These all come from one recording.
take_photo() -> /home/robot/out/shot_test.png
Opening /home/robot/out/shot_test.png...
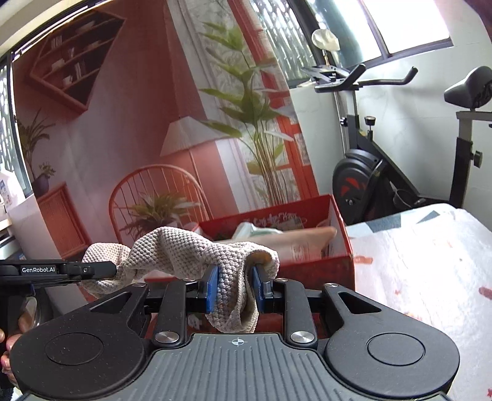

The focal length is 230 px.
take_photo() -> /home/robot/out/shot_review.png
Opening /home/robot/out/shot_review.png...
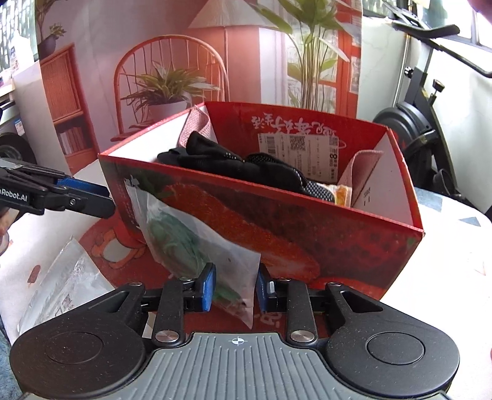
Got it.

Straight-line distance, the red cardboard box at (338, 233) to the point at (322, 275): 4.5 cm.
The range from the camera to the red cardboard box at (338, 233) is 13.4 cm.
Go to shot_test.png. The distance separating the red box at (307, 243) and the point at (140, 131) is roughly 79.9 cm.
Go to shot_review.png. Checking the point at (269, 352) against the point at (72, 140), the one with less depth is the point at (269, 352).
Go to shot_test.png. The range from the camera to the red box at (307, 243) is 27.6 cm.
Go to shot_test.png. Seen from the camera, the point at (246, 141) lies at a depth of 91.4 cm.
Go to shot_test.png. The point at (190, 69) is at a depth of 79.3 cm.
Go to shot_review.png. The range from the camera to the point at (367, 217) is 11.7 cm.
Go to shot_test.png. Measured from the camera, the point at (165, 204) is 90.8 cm away.
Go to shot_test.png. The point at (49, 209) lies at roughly 77.7 cm from the camera.
